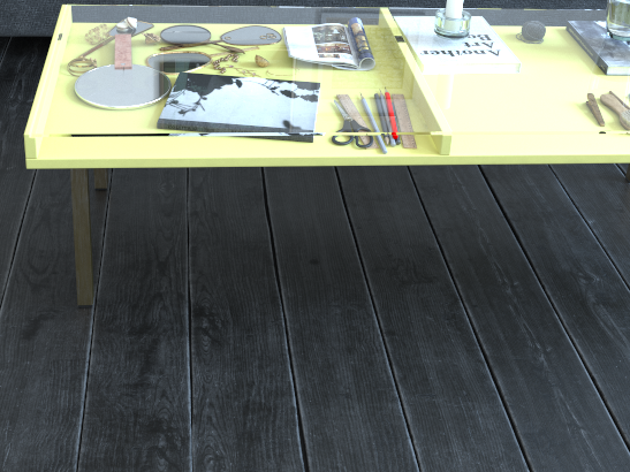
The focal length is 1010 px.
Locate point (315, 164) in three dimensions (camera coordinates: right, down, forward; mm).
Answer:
(0, -122, 1715)

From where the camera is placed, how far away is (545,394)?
179 centimetres

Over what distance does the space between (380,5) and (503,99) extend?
8.81 meters

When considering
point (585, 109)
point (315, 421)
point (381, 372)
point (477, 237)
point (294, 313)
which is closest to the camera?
point (315, 421)

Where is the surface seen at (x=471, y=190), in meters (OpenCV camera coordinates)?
(0.36, -0.11, 2.35)

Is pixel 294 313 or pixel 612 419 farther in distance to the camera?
pixel 294 313

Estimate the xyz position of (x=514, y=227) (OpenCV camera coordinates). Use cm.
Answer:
(43, -2, 223)

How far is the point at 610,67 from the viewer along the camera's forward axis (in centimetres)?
1127

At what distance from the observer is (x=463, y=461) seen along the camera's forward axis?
1.65 m

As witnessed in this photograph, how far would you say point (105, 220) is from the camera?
7.10ft

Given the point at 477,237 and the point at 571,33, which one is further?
the point at 571,33

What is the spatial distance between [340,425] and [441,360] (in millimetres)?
251

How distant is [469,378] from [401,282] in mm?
287

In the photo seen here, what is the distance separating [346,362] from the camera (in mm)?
1824

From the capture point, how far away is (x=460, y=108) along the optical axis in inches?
449

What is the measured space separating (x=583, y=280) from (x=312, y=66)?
9877 millimetres

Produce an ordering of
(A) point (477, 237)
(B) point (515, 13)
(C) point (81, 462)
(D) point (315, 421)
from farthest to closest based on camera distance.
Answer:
(B) point (515, 13) → (A) point (477, 237) → (D) point (315, 421) → (C) point (81, 462)

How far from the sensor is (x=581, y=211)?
2.30 meters

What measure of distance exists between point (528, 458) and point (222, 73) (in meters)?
10.3

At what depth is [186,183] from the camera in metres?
2.30

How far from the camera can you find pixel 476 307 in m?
1.98

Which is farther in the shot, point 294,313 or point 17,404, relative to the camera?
point 294,313

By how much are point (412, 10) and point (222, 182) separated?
414 inches
